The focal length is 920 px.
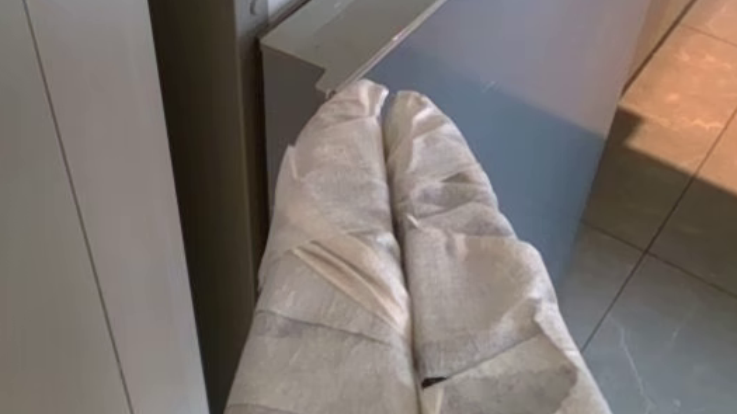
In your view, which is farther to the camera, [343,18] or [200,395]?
[200,395]

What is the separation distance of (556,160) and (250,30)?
0.51 meters

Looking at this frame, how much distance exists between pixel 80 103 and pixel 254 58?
0.339 ft

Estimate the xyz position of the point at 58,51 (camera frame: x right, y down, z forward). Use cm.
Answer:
(-12.6, -6.3, 35.9)

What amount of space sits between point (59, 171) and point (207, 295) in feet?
0.73

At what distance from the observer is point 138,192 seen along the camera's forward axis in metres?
0.46

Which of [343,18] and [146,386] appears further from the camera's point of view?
[146,386]

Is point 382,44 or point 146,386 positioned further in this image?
point 146,386

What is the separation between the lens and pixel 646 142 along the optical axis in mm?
1484

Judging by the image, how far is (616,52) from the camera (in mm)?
921

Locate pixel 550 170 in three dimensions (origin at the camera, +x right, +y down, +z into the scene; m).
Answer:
(0.167, -0.035, 0.883)

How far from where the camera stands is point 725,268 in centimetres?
133.5

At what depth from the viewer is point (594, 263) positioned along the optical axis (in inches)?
52.20

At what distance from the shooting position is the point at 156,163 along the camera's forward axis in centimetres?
46.3

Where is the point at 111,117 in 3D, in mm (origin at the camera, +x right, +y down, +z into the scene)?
(-119, -41, 410)

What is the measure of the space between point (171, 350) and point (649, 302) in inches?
34.66

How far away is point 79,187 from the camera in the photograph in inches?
16.22

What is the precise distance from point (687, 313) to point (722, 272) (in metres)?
0.10

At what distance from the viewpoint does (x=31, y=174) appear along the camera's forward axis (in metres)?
0.38

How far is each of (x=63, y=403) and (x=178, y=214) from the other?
0.388 feet

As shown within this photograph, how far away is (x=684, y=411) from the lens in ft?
3.90
